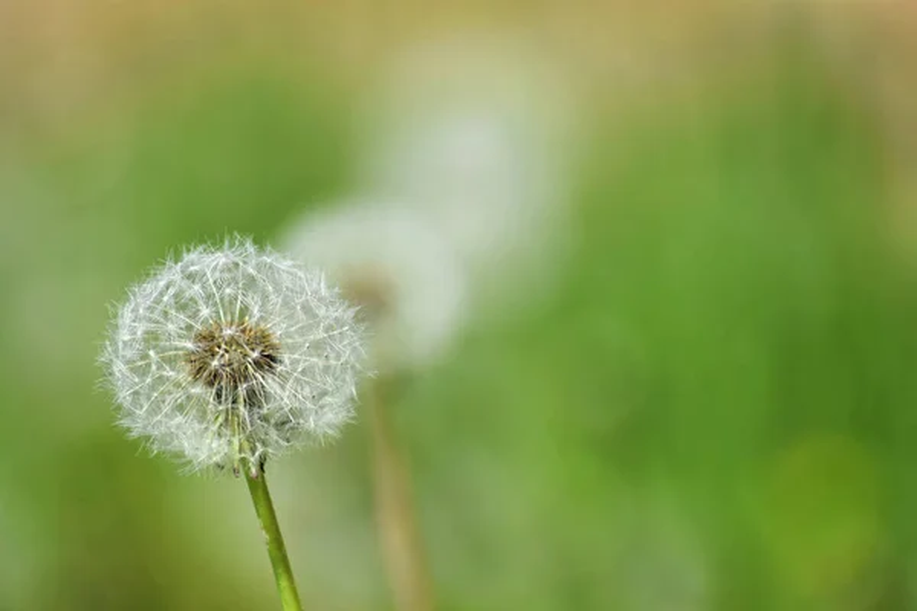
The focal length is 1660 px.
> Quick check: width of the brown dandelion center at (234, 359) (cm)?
Around 1.6 centimetres across.
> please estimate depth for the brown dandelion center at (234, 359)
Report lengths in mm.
I'd estimate 282 millimetres.
